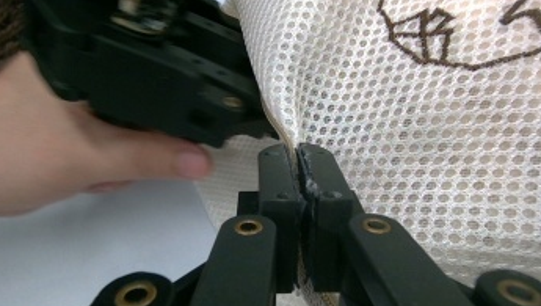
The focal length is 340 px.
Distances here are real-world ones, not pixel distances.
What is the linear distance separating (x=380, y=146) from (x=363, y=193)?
18 millimetres

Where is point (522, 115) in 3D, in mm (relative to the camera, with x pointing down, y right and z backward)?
(-11, 76, -102)

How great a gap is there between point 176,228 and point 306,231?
0.14 meters

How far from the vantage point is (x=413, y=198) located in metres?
0.11

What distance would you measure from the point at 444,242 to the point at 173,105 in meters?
0.10

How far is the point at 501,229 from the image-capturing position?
9.4 centimetres

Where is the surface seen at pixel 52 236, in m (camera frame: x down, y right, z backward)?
(0.056, -0.146, -0.226)

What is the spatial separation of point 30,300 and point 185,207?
0.11 metres

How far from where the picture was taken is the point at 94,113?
143 mm

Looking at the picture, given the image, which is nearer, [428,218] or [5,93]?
[428,218]

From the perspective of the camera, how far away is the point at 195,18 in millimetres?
162

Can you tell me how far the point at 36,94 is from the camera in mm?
140

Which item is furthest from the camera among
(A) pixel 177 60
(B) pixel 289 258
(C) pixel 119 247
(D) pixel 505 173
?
(C) pixel 119 247

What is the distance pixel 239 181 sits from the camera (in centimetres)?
17.6

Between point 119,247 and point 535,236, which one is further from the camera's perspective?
point 119,247

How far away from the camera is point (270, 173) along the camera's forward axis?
90 mm

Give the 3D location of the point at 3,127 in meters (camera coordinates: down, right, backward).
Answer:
(-0.010, -0.110, -0.141)

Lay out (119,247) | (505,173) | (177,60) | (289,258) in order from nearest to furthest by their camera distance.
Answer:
1. (289,258)
2. (505,173)
3. (177,60)
4. (119,247)

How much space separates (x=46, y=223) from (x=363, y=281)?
9.52 inches

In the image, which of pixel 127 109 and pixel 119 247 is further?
pixel 119 247

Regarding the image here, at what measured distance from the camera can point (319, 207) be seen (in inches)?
2.99

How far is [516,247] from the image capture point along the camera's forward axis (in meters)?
0.09

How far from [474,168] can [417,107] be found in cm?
2.8
